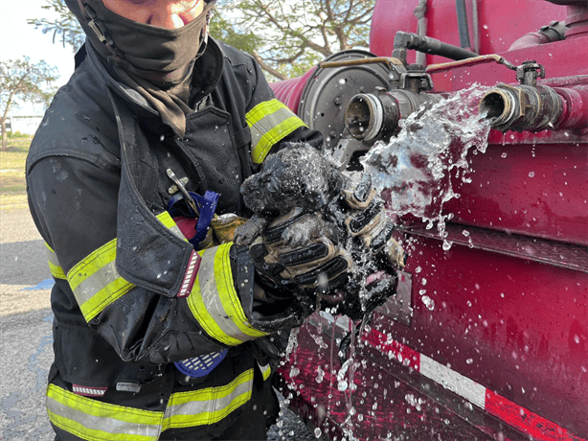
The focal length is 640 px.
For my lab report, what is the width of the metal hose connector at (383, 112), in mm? 96 millimetres
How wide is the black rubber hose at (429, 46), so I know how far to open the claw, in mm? 36 millimetres
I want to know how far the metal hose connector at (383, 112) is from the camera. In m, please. 1.292 metres
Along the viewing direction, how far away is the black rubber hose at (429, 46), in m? 1.566 metres
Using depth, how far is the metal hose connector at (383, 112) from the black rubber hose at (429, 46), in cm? 37.5 centimetres
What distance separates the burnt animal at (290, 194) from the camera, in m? 1.007 metres
